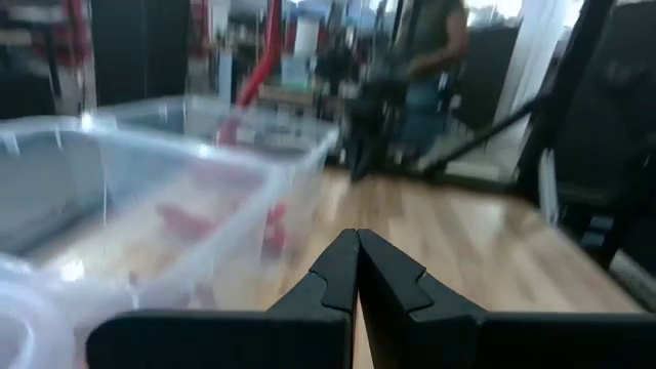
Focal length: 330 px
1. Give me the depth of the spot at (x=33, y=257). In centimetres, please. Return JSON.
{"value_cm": 35.9}
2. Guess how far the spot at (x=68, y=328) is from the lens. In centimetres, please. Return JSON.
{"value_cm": 12.5}
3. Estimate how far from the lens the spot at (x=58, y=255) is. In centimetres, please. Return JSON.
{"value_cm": 36.7}
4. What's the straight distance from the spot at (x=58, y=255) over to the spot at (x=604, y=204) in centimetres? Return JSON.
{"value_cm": 95.9}
